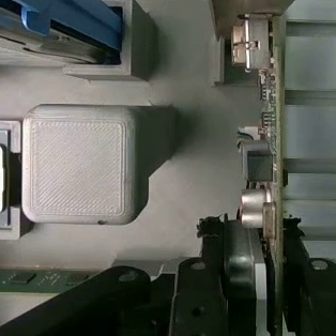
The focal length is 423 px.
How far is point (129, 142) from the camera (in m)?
0.100
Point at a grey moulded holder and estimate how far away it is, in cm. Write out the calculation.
Position in the image: (84, 162)
Edge pixels: (99, 105), (99, 224)
Apparent size = 224 − 105 = 119 px
Actual size ≈ 2.8 cm
Distance = focal length × actual size ÷ apparent size = 423 × 2.8 ÷ 119 = 10.0 cm
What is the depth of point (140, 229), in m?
0.239
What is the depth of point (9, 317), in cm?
23.9
